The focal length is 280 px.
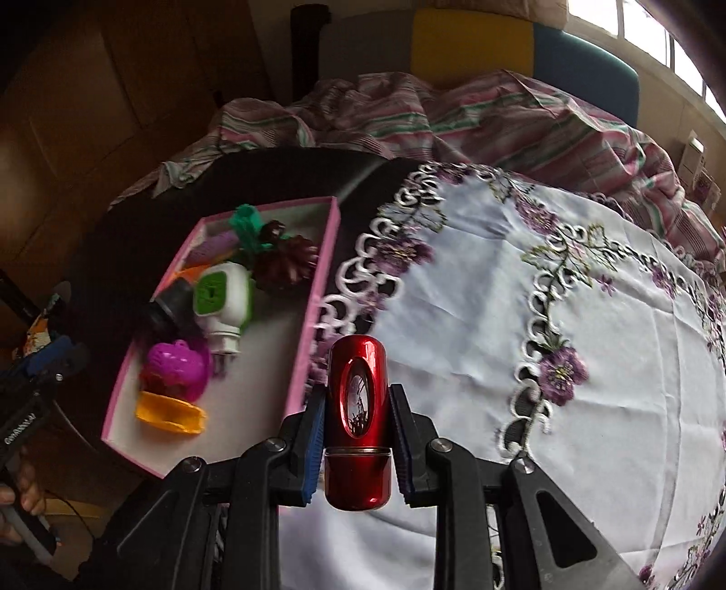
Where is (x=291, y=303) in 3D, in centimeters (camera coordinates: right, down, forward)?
(-5.9, -1.2, 24.6)

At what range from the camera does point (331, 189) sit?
366 millimetres

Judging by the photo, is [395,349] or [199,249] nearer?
[395,349]

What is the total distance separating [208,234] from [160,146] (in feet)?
3.057

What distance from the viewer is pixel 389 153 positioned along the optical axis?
0.479 metres

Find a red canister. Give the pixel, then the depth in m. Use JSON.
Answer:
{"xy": [359, 418], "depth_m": 0.101}

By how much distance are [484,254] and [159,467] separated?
1.216ft

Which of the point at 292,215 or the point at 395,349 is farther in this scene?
the point at 292,215

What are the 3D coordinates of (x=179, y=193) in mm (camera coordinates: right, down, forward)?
(-387, -272, 476)

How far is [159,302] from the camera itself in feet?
0.697

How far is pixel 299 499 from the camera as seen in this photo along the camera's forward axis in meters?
0.063

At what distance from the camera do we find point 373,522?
0.477 feet

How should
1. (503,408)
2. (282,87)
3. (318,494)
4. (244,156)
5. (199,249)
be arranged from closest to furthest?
(318,494), (503,408), (199,249), (244,156), (282,87)

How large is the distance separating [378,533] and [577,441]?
16.6cm

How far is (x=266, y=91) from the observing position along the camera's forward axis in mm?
1064

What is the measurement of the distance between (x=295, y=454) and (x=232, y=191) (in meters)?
0.474

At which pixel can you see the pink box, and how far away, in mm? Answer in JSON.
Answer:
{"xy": [308, 328], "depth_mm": 202}

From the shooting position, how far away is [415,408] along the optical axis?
0.188 m

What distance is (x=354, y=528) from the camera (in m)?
0.144
